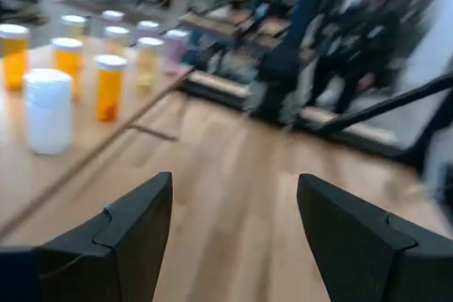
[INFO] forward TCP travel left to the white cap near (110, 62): 18 cm
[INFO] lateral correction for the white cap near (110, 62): 10 cm left
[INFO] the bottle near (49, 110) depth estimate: 22 cm
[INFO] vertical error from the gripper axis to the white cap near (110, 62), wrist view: 2 cm up
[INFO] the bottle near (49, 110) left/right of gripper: Left
